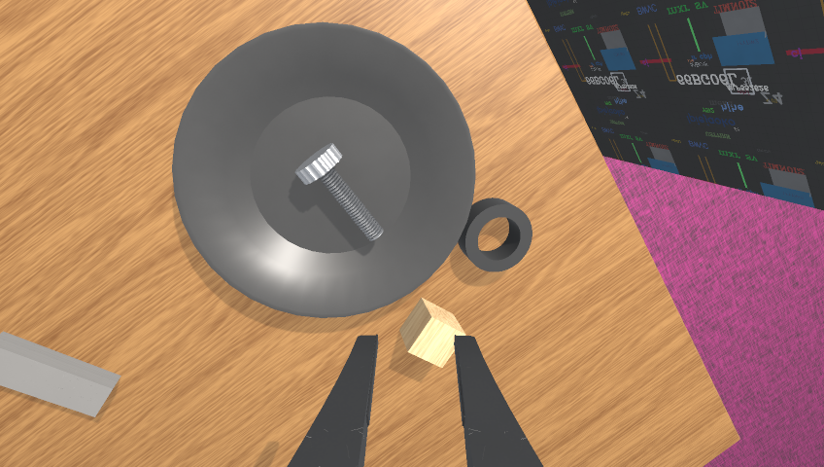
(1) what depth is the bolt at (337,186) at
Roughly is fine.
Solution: 271 millimeters.
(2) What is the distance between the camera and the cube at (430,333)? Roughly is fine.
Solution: 311 millimeters.
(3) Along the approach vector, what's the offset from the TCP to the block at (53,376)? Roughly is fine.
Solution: 81 millimeters.
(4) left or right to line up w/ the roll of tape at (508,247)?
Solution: Right.
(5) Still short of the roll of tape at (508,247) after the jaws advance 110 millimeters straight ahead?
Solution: Yes.
